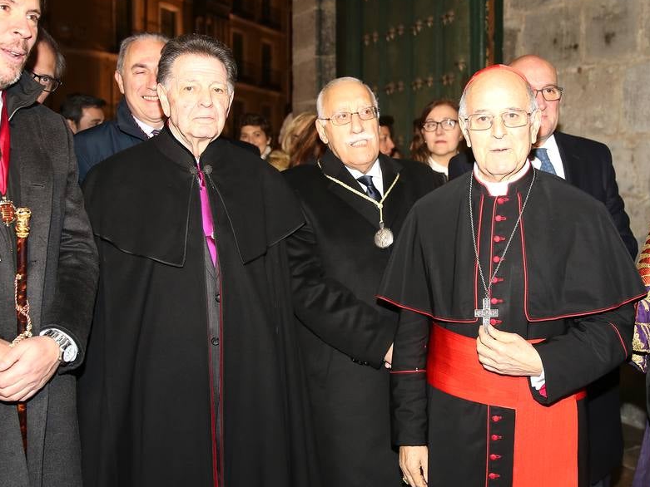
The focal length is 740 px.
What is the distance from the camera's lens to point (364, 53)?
24.0 feet

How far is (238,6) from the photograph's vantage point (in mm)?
38645

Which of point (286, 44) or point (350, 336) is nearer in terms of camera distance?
point (350, 336)

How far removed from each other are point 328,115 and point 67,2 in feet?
95.7

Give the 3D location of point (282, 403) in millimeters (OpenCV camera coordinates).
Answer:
(-154, 596, 2786)

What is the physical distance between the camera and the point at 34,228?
8.03 ft

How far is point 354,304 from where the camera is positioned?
2.89 metres

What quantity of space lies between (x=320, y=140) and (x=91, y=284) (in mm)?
1537

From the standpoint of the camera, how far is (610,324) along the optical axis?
2299 millimetres

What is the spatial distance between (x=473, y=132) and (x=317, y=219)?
912 mm

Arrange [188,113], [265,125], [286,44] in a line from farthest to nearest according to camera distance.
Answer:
[286,44] > [265,125] > [188,113]

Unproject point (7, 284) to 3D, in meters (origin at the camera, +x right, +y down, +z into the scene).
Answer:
(-0.95, 0.12, 2.33)

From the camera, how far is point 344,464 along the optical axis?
9.81 feet

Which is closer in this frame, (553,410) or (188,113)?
(553,410)

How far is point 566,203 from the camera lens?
7.88 feet

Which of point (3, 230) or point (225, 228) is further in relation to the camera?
point (225, 228)

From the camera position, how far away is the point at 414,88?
6523 millimetres

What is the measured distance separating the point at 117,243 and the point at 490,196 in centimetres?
130

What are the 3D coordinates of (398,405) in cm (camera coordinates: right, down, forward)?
(25, 54, 247)

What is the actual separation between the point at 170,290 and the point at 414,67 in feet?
14.4

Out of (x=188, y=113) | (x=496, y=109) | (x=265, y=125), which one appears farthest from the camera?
(x=265, y=125)

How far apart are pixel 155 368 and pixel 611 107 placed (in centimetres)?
395

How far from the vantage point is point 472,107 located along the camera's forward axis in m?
2.33
